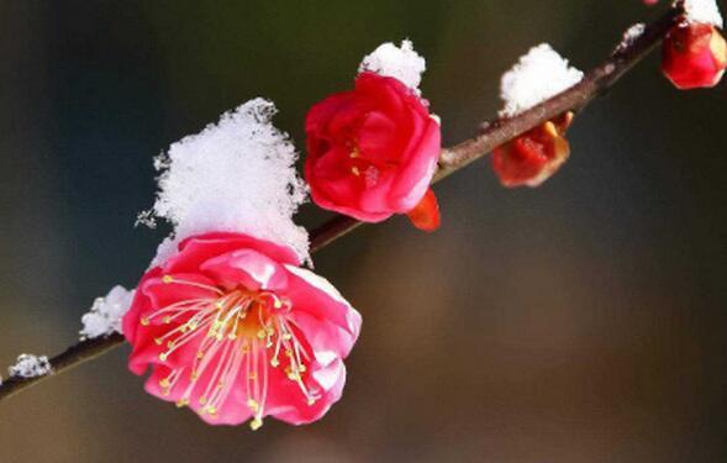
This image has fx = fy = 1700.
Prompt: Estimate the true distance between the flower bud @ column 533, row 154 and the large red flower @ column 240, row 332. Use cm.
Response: 4.0

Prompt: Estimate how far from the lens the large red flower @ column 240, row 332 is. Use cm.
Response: 19.3

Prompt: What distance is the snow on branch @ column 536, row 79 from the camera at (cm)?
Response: 18.7

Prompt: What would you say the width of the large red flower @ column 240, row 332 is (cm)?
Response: 2.3

